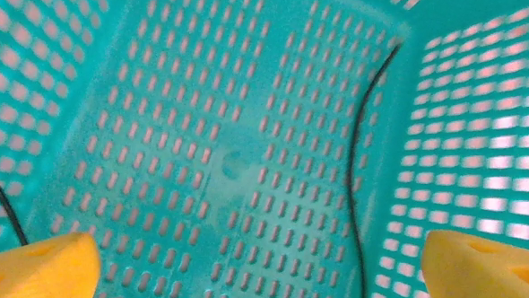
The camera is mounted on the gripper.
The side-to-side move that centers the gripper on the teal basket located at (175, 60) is 51 millimetres left.
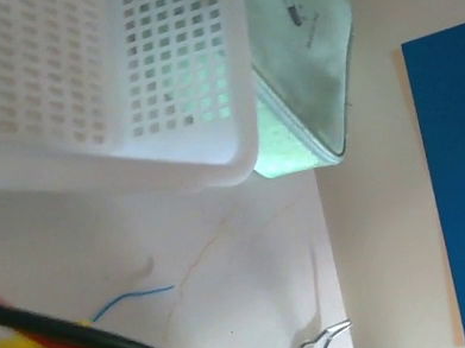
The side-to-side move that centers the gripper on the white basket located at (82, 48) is 155 millimetres left.
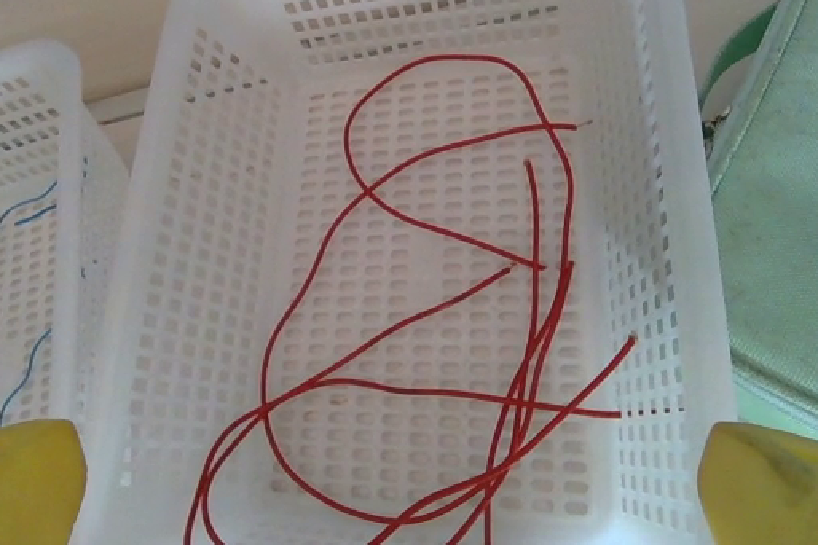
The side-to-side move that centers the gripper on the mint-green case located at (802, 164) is 167 millimetres right.
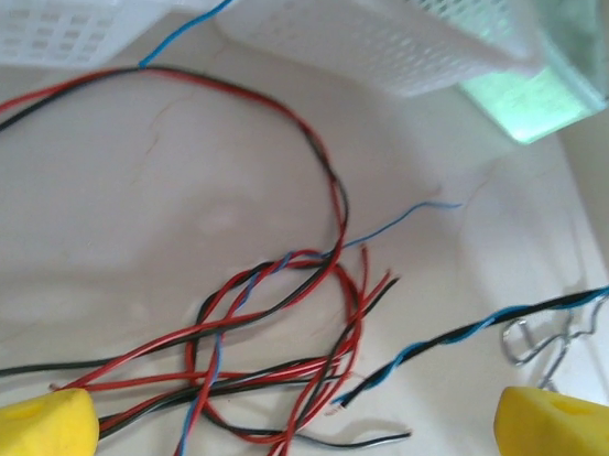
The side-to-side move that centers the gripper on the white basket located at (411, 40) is 73 millimetres right.
